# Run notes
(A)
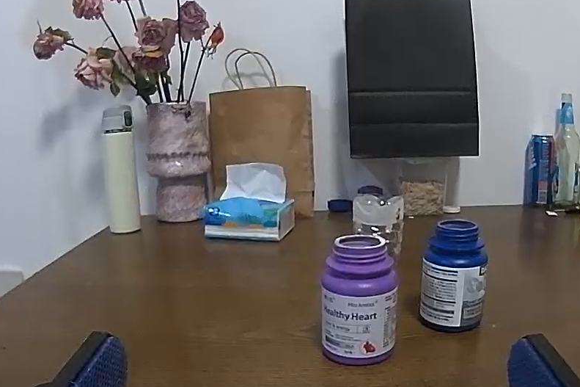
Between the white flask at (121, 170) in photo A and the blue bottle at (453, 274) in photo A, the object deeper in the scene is the white flask.
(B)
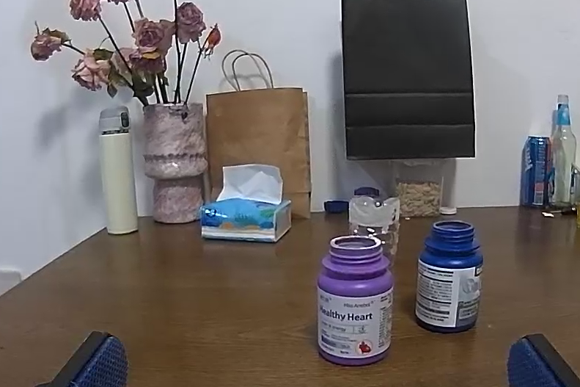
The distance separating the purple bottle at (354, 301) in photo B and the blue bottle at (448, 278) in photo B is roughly 10.4 centimeters.
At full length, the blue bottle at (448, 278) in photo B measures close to 10.7 centimeters.
